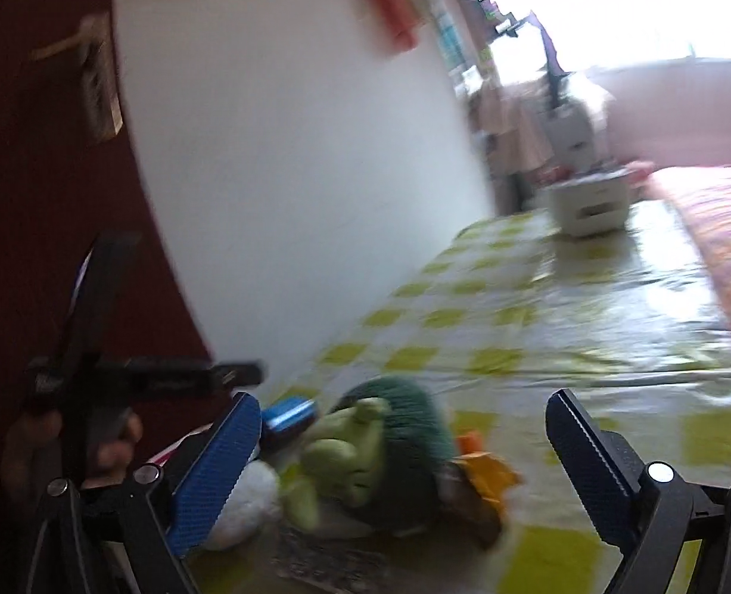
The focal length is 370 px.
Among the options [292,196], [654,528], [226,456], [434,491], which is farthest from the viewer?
[292,196]

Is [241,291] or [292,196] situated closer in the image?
[241,291]

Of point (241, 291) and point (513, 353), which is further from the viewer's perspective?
point (241, 291)

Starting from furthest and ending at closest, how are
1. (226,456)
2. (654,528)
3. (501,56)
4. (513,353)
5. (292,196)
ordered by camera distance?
(501,56), (292,196), (513,353), (226,456), (654,528)

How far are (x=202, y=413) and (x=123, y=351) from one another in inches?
5.31

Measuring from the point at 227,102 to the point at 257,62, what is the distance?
0.487 ft

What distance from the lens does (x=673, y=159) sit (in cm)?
172.8

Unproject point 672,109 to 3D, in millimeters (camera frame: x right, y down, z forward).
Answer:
(2042, -1297, 1578)

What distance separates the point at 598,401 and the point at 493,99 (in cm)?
165.0

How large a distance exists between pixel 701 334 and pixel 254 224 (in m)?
0.756

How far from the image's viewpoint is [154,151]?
0.543 meters

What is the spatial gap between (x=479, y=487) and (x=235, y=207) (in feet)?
2.156

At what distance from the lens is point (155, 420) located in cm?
39.3

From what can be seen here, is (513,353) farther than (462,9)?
No

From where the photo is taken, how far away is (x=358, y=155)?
96.2 centimetres

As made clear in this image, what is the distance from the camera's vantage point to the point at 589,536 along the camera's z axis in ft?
0.521

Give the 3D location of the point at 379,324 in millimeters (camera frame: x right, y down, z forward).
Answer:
(22, 44, 586)

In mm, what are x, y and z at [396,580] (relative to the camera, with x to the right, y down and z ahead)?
(15, 182, 183)

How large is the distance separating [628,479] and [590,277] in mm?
513

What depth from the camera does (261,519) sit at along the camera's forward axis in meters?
0.252

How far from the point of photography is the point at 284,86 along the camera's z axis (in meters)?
0.763

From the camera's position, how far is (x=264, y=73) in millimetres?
717

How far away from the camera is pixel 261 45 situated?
2.305ft
